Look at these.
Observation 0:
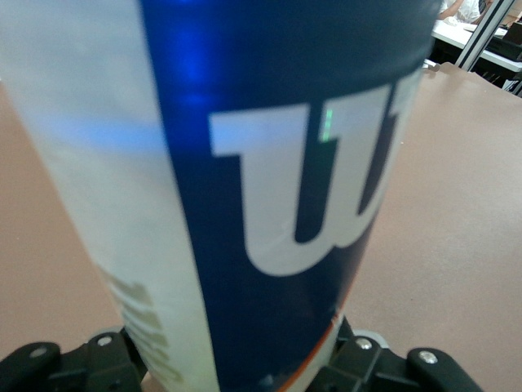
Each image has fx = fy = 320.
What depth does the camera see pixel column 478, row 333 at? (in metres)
0.253 metres

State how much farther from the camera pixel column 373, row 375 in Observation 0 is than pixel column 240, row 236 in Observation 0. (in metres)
0.028 metres

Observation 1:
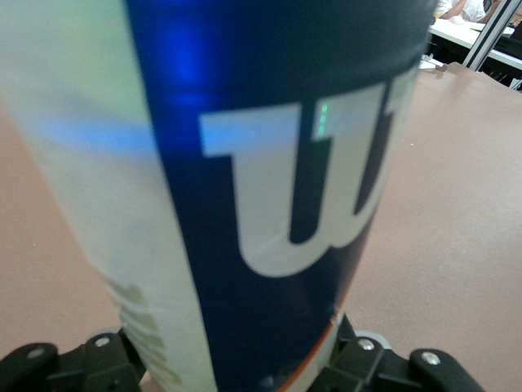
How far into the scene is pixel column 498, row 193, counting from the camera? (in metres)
0.424 metres

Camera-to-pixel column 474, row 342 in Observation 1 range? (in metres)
0.242 metres

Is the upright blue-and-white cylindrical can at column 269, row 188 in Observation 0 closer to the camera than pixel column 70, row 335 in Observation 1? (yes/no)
Yes

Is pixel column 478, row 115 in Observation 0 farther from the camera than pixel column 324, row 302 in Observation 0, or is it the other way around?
Pixel column 478, row 115 in Observation 0

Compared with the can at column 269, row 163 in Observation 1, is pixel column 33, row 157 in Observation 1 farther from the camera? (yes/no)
Yes

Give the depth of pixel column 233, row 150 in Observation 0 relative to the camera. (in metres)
0.058 metres

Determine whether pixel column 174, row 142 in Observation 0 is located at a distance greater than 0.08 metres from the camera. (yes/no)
No

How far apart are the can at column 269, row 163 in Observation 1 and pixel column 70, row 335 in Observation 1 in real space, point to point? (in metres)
0.194 metres

